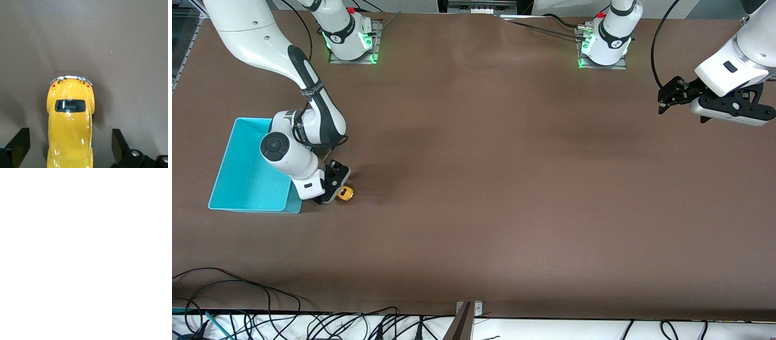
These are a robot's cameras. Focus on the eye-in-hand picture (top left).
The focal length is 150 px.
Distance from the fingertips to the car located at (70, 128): 3.5 cm.
